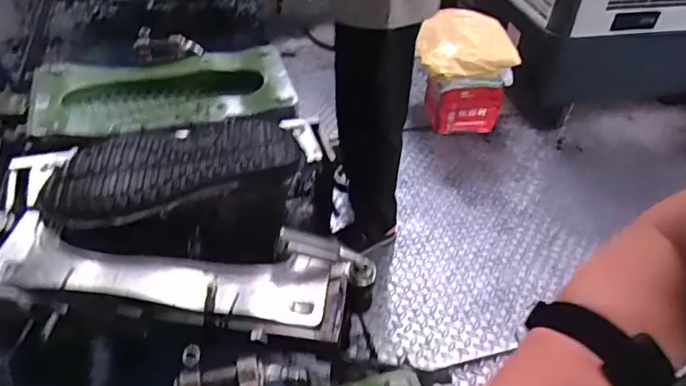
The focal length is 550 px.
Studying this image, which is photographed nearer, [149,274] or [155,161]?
[149,274]

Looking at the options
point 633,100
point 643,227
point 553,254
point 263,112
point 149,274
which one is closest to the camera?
point 643,227

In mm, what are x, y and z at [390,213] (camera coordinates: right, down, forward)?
(141, 60, 1633)

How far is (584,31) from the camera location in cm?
177.4

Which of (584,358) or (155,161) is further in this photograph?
(155,161)

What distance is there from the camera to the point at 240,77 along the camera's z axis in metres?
0.866

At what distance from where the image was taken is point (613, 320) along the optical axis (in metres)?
0.302

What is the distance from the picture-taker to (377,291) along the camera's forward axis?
1.486 meters

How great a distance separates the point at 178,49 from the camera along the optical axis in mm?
895

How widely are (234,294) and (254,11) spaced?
3.457 ft

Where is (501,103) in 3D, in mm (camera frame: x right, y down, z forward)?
(602, -338, 2063)

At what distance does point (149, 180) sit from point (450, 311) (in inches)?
40.77

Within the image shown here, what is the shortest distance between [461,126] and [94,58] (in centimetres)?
127.7

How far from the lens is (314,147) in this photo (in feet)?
2.407

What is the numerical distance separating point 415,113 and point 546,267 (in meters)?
0.761

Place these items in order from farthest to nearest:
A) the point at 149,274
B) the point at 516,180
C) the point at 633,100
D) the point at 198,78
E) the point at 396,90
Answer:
the point at 633,100 → the point at 516,180 → the point at 396,90 → the point at 198,78 → the point at 149,274

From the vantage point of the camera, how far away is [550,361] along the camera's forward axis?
29.2 cm

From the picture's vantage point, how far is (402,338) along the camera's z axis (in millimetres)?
1394

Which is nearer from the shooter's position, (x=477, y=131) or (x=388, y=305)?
(x=388, y=305)

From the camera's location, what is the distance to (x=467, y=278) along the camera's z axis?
1.545m

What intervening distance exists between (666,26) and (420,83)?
89.6 cm

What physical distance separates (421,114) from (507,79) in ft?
1.095

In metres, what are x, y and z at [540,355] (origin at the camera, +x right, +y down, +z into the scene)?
(0.107, 0.088, 0.294)
